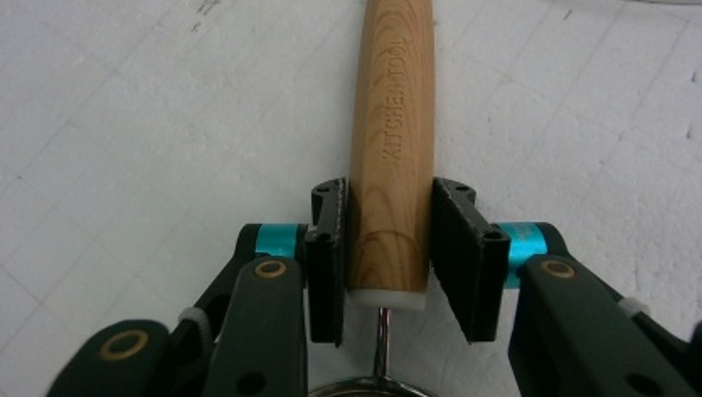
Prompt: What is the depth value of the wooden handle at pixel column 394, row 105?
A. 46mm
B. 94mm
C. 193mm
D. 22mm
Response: B.

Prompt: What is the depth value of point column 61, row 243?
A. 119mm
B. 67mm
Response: A.

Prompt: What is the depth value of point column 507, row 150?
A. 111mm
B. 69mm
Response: A.

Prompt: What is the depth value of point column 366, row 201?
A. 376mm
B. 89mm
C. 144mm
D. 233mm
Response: B.

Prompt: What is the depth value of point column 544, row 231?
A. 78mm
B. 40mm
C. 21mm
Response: A.

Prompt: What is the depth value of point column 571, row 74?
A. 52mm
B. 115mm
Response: B.

